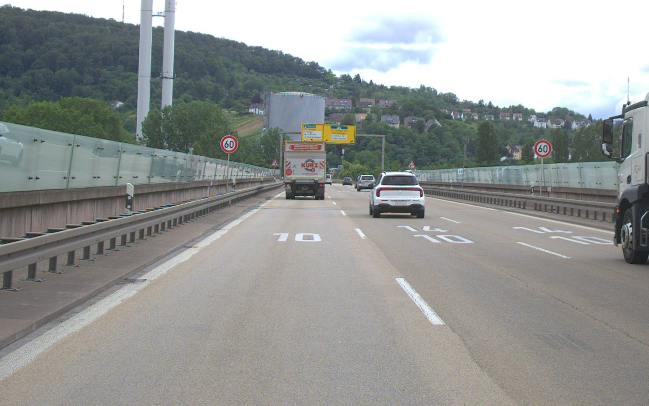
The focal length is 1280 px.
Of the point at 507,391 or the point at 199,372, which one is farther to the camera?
the point at 199,372

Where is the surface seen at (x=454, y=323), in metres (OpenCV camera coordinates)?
(1.36, 1.26, 13.44)

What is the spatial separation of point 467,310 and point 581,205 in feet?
107

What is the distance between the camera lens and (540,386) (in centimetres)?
945

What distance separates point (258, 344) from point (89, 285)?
17.9ft

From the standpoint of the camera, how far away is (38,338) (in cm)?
1189

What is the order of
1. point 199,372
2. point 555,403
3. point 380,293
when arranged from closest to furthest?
1. point 555,403
2. point 199,372
3. point 380,293

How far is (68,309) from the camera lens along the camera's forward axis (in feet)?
45.0

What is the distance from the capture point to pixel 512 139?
179ft

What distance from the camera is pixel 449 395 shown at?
29.7ft

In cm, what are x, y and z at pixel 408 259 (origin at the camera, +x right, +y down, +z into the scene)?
(158, 105, 2407)

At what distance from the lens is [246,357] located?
35.5ft

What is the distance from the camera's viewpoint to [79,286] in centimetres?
1621

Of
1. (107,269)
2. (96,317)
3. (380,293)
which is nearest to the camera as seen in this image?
(96,317)

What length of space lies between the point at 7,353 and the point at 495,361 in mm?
4090

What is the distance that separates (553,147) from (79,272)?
38.9m

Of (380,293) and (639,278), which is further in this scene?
(639,278)

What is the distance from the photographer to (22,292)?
14957mm

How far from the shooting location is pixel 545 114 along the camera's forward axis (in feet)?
178

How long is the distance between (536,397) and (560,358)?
82.4 inches

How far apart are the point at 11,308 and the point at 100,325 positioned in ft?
3.85

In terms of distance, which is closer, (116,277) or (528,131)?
(116,277)

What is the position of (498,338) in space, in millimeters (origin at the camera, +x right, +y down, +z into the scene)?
(1665, 1281, 12259)
